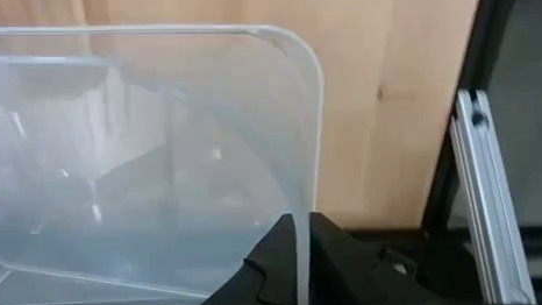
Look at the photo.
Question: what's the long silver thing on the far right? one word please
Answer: rail

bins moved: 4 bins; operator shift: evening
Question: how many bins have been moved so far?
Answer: 4 bins have been moved so far.

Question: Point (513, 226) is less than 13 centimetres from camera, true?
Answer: no

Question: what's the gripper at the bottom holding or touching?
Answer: the edge of a clear plastic container

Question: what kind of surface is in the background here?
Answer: it's a light wooden surface with a visible grain and a knot.

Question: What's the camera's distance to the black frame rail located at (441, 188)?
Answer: 27.4 centimetres

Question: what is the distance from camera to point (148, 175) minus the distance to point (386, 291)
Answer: 15.8 centimetres

